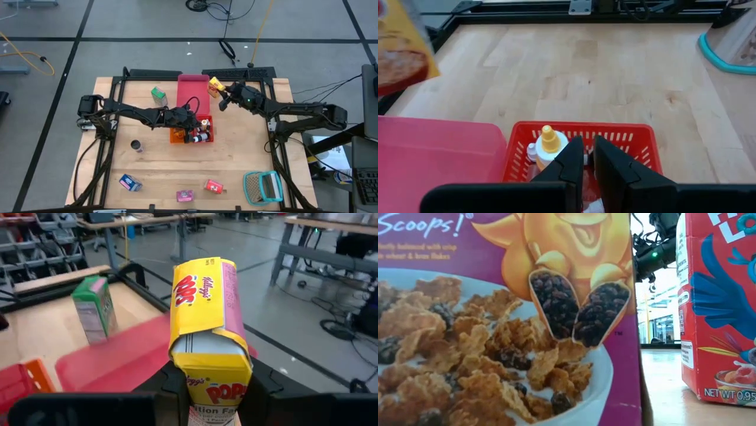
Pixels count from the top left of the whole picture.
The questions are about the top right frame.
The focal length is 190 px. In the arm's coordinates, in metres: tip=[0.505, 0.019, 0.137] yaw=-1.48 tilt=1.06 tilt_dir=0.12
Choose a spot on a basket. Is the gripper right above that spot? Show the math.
Basket: at (638, 139)
Going straight down, the gripper lands at: (585, 202)
Gap right in the image ≈ 0.063 m
Gap up in the image ≈ 0.056 m
Image right, in the arm's axes = (cos(yaw), sin(yaw)) = (cos(-1.48), sin(-1.48)) = (0.091, -0.996)
Image up, in the arm's axes = (-sin(yaw), cos(yaw)) = (0.996, 0.091)
Move = gap right × image right + gap up × image up = 0.063 × (0.091, -0.996) + 0.056 × (0.996, 0.091) = (0.062, -0.058) m
Target = tip + move = (0.505, 0.019) + (0.062, -0.058) = (0.567, -0.039) m
Length of the move = √(0.062² + (-0.058)²) = 0.085 m
Lined up (within 0.02 m)? 0.085 ≥ 0.02, so no
